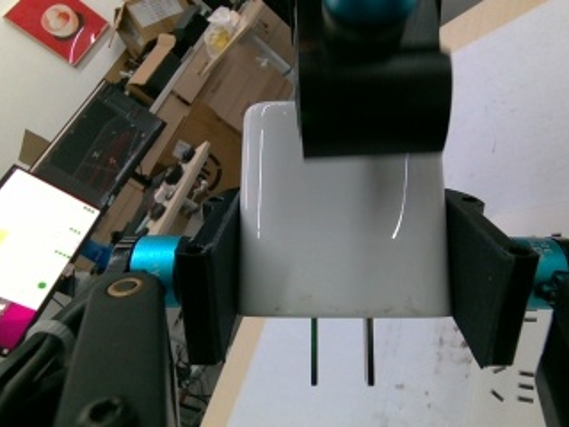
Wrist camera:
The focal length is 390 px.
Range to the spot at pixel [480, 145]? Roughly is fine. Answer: 0.3 m
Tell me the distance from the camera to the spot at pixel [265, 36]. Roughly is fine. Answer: 3.1 m
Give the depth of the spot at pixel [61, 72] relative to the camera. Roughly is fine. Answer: 3.0 m
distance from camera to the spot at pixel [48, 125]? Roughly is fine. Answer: 2.9 m
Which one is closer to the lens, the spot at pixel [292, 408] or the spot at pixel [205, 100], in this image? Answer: the spot at pixel [292, 408]
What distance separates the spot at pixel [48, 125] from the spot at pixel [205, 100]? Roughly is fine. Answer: 1.2 m
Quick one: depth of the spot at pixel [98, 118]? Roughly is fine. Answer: 2.2 m
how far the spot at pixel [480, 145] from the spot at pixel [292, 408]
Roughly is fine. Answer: 0.3 m
